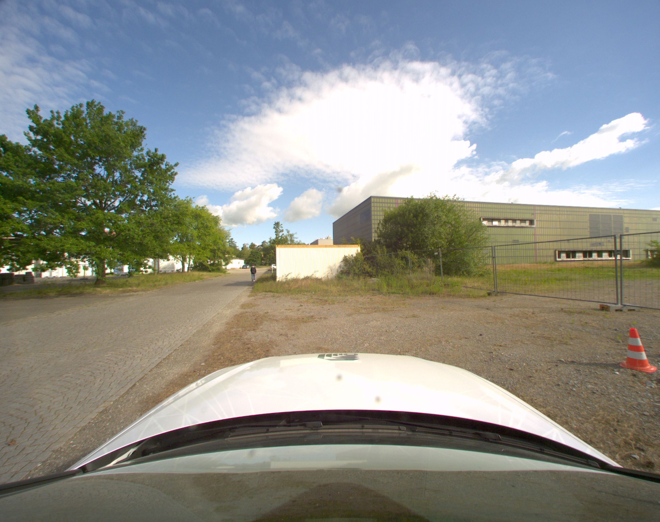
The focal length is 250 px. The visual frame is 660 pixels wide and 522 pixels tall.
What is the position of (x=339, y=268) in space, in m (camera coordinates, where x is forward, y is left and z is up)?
(18.03, -0.36, -0.61)

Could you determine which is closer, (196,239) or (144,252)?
(144,252)

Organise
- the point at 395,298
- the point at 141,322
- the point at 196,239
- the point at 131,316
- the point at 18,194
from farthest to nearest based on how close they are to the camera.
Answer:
the point at 196,239, the point at 18,194, the point at 395,298, the point at 131,316, the point at 141,322

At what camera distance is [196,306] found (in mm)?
9281

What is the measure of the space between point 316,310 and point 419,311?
10.2 feet

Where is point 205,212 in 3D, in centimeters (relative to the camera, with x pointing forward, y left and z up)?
(3365, 1765, 630)

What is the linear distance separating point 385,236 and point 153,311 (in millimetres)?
16307

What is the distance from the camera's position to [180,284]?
67.2ft

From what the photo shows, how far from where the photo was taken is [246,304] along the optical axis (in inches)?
373

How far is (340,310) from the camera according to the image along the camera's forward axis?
7.55 m

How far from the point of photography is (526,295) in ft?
31.4

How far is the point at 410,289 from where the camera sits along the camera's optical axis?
12421mm

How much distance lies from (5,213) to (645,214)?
8264 centimetres

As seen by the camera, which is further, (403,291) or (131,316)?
(403,291)

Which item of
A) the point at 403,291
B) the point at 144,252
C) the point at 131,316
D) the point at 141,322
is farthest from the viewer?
the point at 144,252

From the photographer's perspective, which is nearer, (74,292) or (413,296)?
(413,296)

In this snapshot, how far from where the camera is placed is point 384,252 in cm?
1810

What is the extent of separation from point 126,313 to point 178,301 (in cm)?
248

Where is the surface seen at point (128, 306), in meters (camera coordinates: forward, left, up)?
(9.67, 8.06, -1.83)

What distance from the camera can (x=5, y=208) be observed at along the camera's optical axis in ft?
36.9

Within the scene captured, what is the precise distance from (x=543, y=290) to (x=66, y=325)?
16.4 meters

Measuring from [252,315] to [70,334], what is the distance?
3.98m

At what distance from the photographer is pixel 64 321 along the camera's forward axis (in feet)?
23.6
